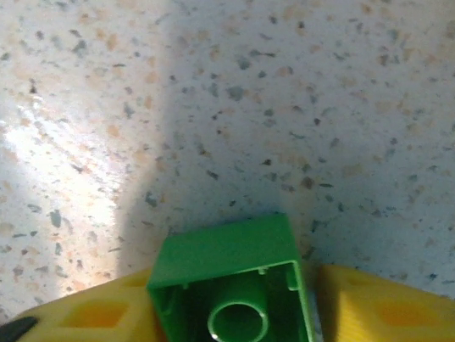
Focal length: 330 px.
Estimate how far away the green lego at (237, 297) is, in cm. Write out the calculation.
True span ≈ 3.2 cm
Edges: (157, 313), (303, 284)
Span in pixels = √((303 − 157)² + (313 − 284)²) = 149 px
Distance from the camera = focal length × true span ÷ span in pixels = 330 × 3.2 ÷ 149 = 7.1 cm
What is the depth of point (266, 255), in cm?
7.1
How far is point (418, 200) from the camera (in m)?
0.087
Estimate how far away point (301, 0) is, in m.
0.072
